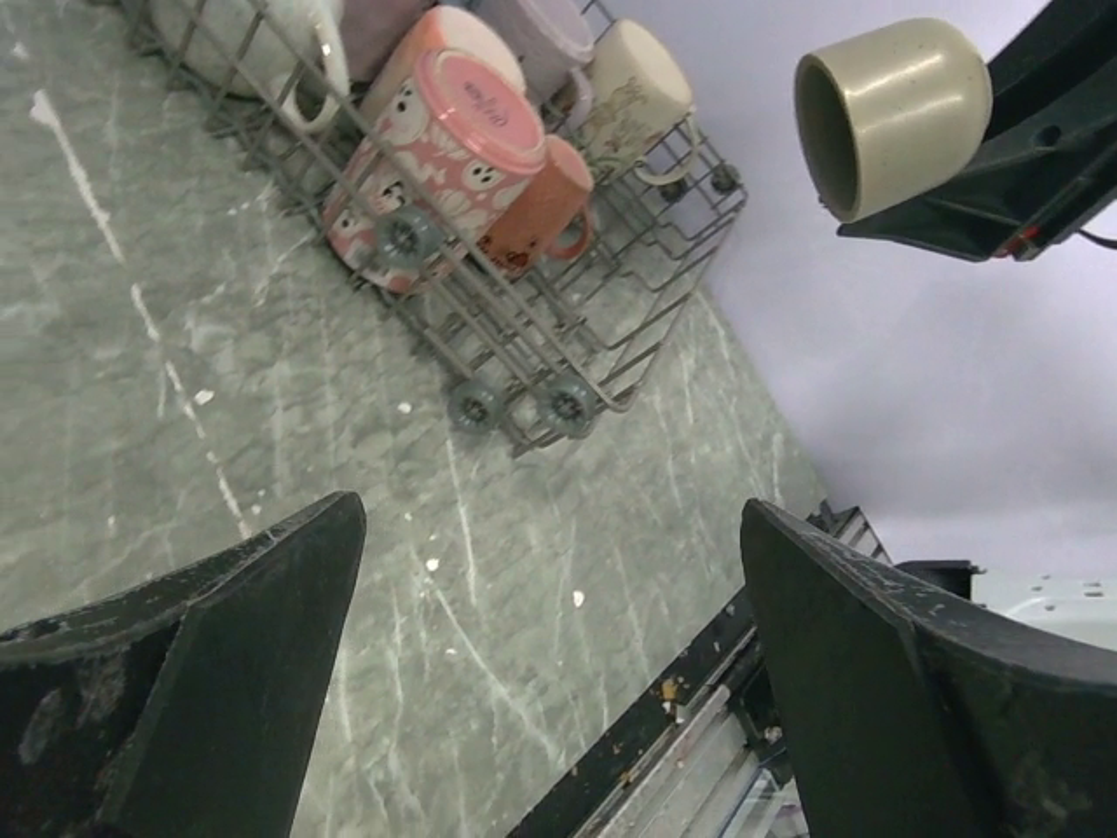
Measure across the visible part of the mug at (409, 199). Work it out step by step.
True span ~ 13.8 cm
Endpoints: (352, 269), (505, 82)
Span in the image = sqrt((505 - 352)**2 + (269 - 82)**2) = 242 px
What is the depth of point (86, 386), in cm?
29.1
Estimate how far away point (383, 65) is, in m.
0.482
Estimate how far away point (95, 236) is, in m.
0.322
